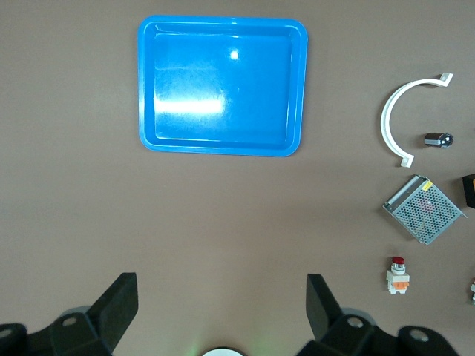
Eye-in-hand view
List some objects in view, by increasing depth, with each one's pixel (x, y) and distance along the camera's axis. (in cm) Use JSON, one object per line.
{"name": "small black silver cylinder", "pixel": [442, 140], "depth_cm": 55.7}
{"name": "metal power supply", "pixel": [419, 206], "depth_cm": 59.3}
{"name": "blue plastic tray", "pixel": [207, 84], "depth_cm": 59.9}

